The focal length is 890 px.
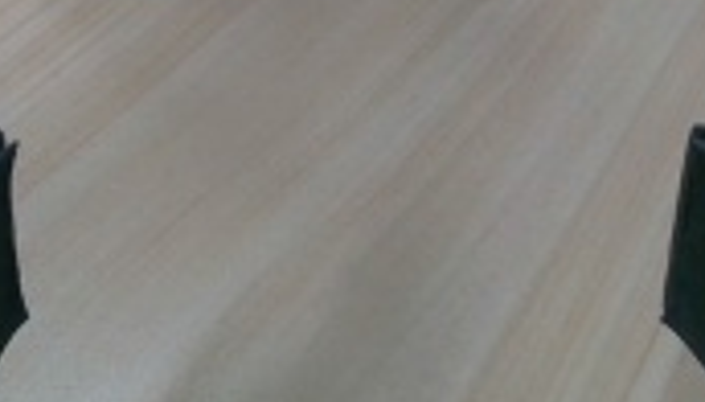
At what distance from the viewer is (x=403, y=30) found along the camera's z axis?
0.198 meters

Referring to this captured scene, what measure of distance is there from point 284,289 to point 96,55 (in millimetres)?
66

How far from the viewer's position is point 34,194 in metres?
0.158

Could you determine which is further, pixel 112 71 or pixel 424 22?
pixel 424 22

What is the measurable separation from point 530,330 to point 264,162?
0.057 m

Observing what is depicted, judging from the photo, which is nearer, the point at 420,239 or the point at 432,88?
the point at 420,239

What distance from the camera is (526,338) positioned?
158 millimetres

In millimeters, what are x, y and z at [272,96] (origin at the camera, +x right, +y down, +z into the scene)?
(-17, -21, 181)

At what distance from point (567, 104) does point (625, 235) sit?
33 mm

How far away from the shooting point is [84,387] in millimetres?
139

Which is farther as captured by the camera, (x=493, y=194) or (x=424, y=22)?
(x=424, y=22)

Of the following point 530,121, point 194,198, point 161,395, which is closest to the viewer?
point 161,395

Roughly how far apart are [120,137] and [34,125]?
1.7cm

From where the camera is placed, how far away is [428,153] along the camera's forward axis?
178 millimetres

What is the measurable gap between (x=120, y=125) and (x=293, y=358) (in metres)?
0.058

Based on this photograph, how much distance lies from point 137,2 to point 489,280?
0.316 ft

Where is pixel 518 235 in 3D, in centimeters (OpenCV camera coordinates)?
(3.0, 0.6, 17.0)

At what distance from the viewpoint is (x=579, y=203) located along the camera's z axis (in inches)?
6.97

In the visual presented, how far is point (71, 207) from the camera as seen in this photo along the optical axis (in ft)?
0.517

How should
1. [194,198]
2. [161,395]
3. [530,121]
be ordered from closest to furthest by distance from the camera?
[161,395] → [194,198] → [530,121]

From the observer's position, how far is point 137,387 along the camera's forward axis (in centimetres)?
14.0

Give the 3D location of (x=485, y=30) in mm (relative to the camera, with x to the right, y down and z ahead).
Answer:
(30, -38, 202)

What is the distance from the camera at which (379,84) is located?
187 mm
